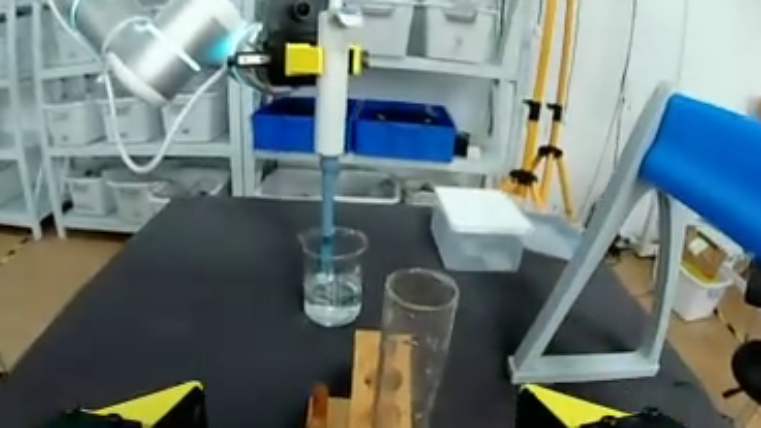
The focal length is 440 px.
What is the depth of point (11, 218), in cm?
203.9
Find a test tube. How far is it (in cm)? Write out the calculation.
Position in the image: (418, 379)
Opposite edges: (375, 395), (433, 402)
Size in pixels = √((433 - 375)² + (402 - 395)²) = 58 px
Real size ≈ 1.8 cm
Depth = focal length · real size / size in pixels = 440 · 1.8 / 58 = 13.7 cm
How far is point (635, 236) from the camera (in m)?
2.498
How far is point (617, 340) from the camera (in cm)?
41.5
